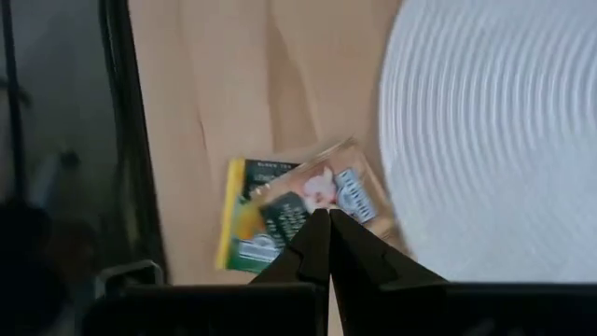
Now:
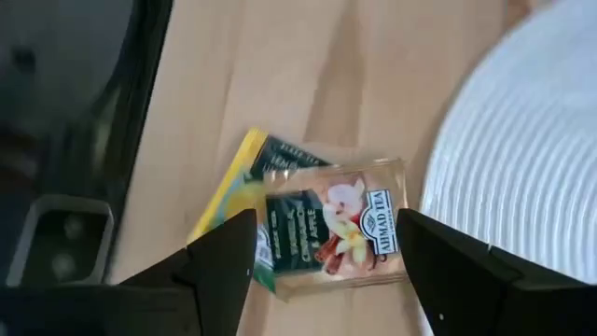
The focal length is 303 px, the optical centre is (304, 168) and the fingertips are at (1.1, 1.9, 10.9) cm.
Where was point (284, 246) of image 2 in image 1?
[286, 243]
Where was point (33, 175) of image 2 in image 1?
[91, 257]
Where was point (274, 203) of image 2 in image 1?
[266, 212]
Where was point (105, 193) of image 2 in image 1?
[146, 250]
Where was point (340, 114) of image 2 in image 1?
[295, 120]
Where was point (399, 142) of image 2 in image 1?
[351, 121]
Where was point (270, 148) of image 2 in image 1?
[250, 170]
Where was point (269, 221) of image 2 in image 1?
[267, 228]
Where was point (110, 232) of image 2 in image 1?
[161, 276]
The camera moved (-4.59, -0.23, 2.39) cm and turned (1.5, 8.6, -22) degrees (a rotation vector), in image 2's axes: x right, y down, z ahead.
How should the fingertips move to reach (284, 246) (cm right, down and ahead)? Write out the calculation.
In image 1: (286, 243)
Lens distortion: small
With the camera's turn undone = (286, 243) rotated by (-1.5, -8.6, 22) degrees = (211, 232)
Parallax in x = 211 - 284 = -73 px
Pixels from centre = 211 - 304 = -93 px
Depth = (focal length · move right - pixels from centre · move ahead) / parallax = (303 · (-4.59) - (-93) · 2.39) / (-73) = (-1390.77 - (-222.27)) / (-73) = -1168.5 / (-73) = 16.0 cm
Right of the camera = (x - centre x) · depth / focal length = (284 - 304) · 16.0 / 303 = -1.1 cm
Down from the camera = (y - centre y) · depth / focal length = (246 - 168) · 16.0 / 303 = 4.1 cm
Offset = (right, down, depth) - fingertips = (-1.1, 4.1, 16.0) - (1.1, 1.9, 10.9) = (-2.2, 2.2, 5.1) cm
Between the fingers? no
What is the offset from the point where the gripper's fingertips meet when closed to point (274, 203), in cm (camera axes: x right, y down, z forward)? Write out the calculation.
In image 1: (266, 212)
Lens distortion: small
With the camera's turn undone = (266, 212) rotated by (-1.5, -8.6, 22) degrees = (203, 195)
Parallax in x = 203 - 274 = -71 px
Pixels from centre = 203 - 304 = -101 px
Depth = (focal length · move right - pixels from centre · move ahead) / parallax = (303 · (-4.59) - (-101) · 2.39) / (-71) = (-1390.77 - (-241.39)) / (-71) = -1149.38 / (-71) = 16.2 cm
Right of the camera = (x - centre x) · depth / focal length = (274 - 304) · 16.2 / 303 = -1.6 cm
Down from the camera = (y - centre y) · depth / focal length = (203 - 168) · 16.2 / 303 = 1.9 cm
Offset = (right, down, depth) - fingertips = (-1.6, 1.9, 16.2) - (1.1, 1.9, 10.9) = (-2.7, 0.0, 5.3) cm
Between the fingers? no
